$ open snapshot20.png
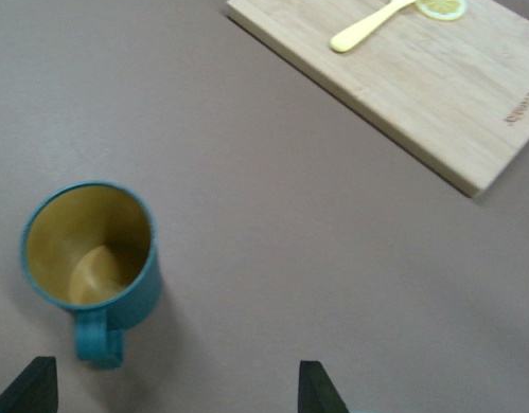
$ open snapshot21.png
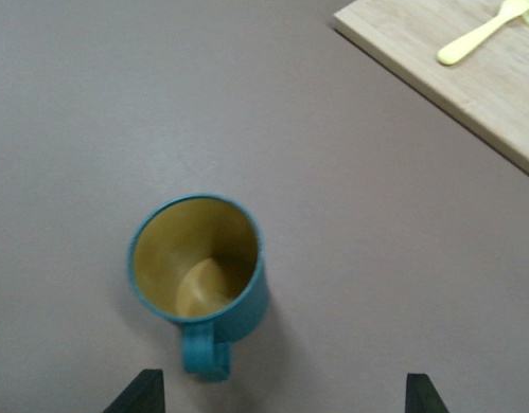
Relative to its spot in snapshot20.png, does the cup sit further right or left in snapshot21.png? right
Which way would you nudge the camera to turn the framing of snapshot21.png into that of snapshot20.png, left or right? right
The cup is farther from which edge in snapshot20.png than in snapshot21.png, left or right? right
